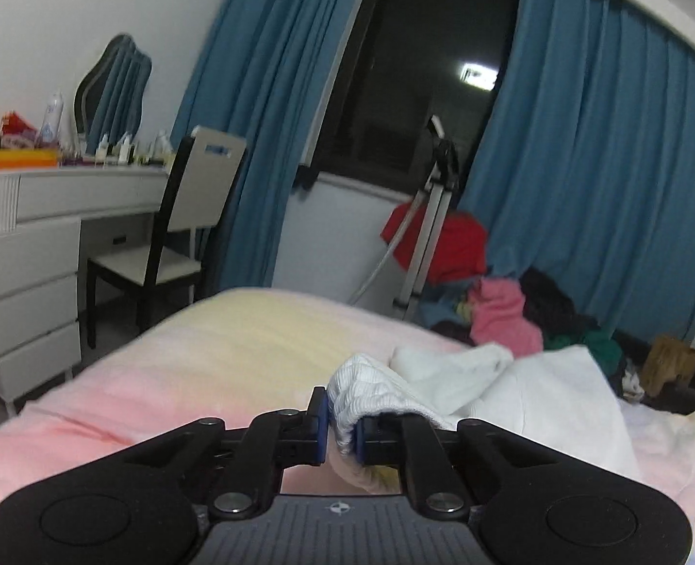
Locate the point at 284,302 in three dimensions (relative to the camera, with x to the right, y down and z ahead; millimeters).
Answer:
(-114, 35, 649)

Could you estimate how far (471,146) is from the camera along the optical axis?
1684mm

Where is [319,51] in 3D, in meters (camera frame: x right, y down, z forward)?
(-0.147, -1.266, 1.671)

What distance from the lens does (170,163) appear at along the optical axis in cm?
146.7

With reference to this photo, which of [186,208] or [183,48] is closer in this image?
[186,208]

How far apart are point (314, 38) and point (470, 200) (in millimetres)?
1215

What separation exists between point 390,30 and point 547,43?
2.892 ft

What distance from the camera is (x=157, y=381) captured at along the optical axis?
1.140 ft

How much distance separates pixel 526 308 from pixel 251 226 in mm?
1441

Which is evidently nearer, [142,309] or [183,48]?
[142,309]

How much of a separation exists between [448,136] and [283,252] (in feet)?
3.597

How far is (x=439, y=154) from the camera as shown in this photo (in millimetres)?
1129

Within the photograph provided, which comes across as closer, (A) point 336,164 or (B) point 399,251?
(B) point 399,251

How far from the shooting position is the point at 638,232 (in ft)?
4.391

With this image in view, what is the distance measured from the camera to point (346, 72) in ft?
5.945

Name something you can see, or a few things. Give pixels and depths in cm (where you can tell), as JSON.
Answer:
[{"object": "pink bed cover", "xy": [167, 360], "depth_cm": 39.9}, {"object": "dark-framed chair", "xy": [176, 234]}, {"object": "white garment", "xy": [521, 389]}]

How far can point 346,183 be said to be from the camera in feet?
6.023

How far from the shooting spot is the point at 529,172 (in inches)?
58.73
